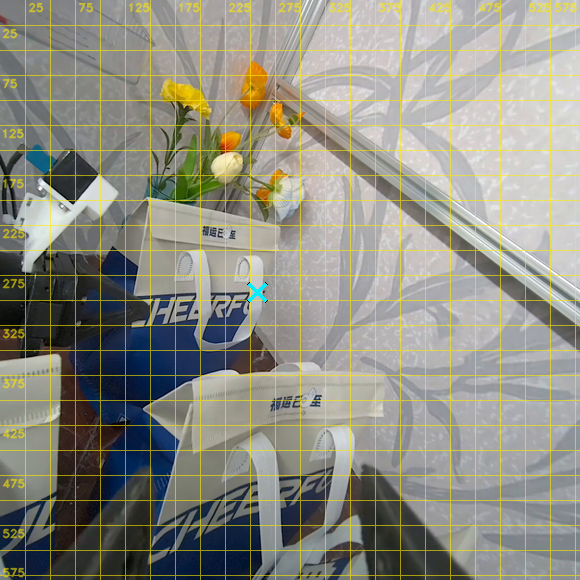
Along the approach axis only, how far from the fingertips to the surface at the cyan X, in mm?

Roughly 309 millimeters.

